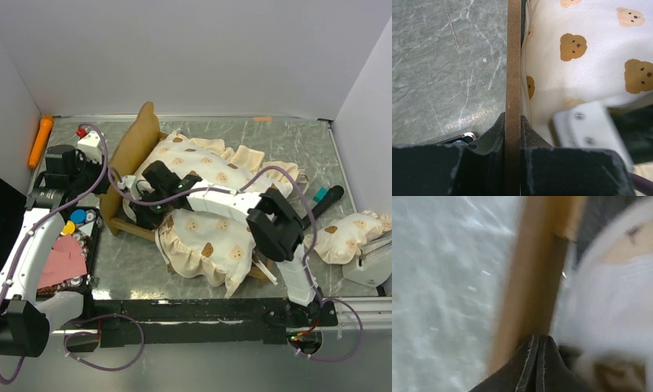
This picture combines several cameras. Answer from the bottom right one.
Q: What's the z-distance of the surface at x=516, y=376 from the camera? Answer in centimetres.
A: 9.8
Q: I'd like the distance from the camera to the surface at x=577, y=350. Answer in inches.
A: 4.3
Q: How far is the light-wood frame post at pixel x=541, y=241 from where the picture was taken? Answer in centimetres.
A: 12.7
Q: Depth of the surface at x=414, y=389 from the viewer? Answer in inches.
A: 10.7
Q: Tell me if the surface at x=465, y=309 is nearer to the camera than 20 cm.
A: Nope
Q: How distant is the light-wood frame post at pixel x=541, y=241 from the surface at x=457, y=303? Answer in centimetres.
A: 14.1
